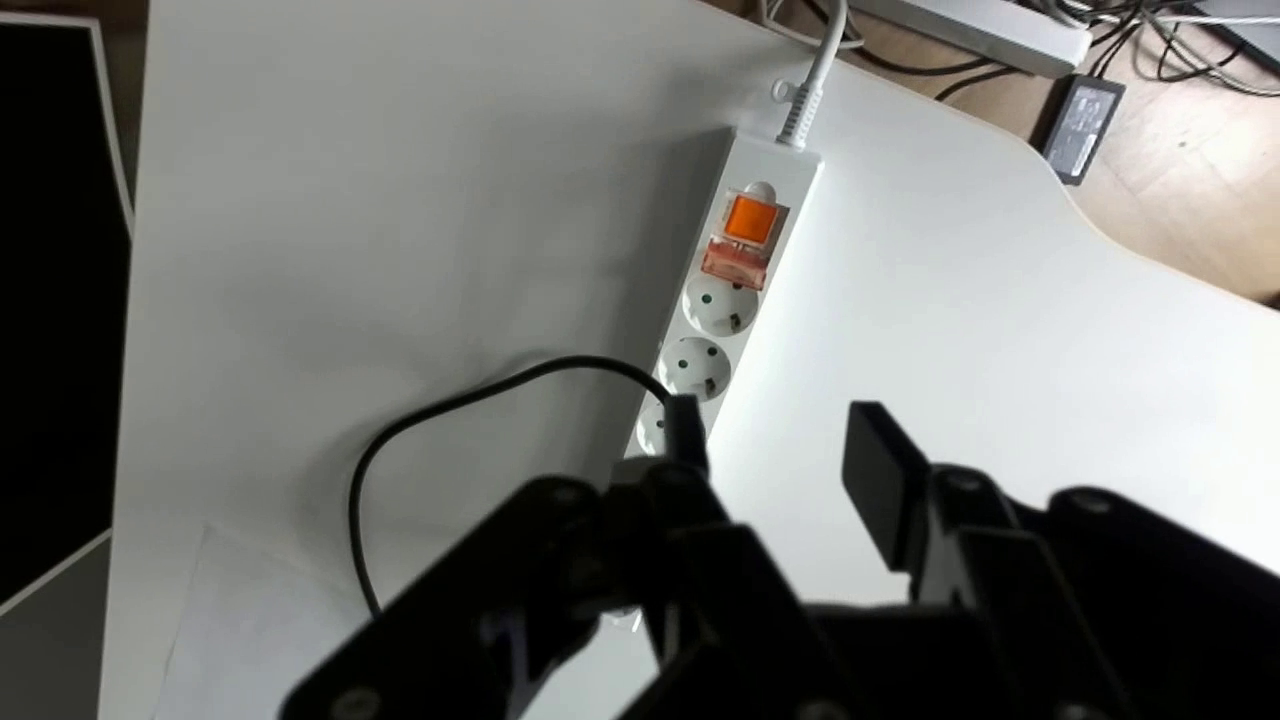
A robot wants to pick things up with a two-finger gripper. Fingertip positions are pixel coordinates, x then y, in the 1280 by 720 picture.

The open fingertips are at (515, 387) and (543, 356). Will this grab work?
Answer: No

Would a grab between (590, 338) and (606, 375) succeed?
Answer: Yes

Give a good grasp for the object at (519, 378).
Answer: [[520, 350], [538, 393]]

